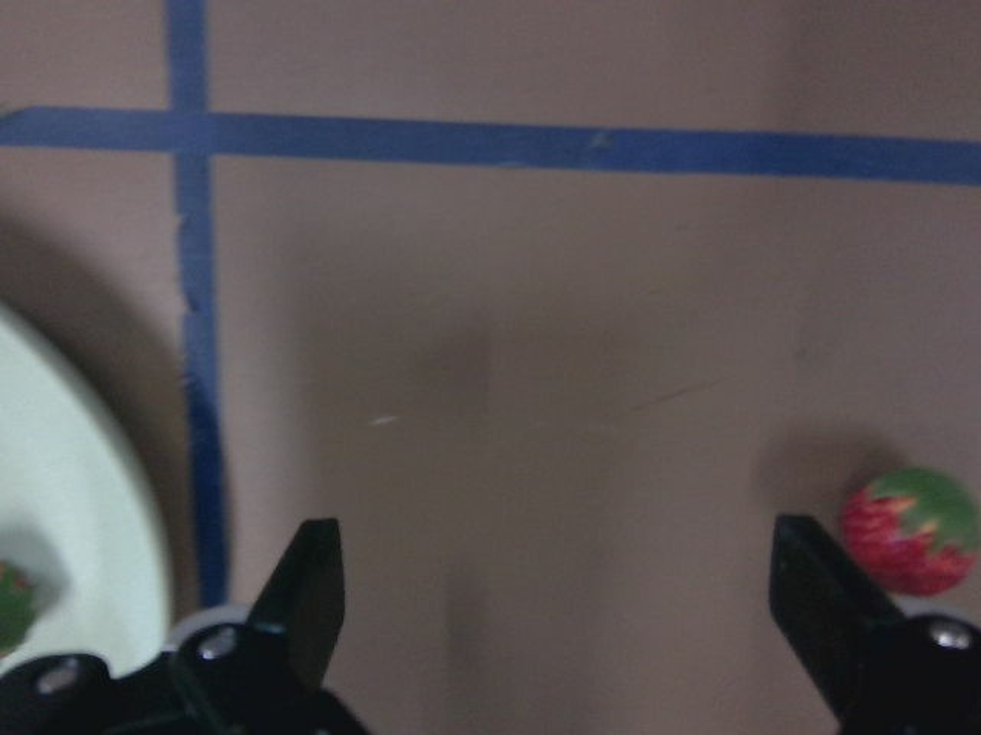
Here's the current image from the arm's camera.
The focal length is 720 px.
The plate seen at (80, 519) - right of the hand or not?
no
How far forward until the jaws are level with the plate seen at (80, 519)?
Still 33 millimetres.
